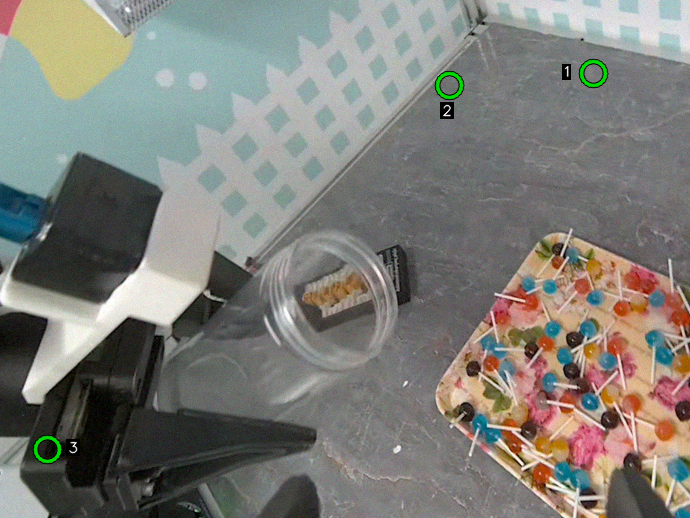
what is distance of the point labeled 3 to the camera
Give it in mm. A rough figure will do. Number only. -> 216
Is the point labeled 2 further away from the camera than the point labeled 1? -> Yes.
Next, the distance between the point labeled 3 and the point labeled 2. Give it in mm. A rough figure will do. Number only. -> 694
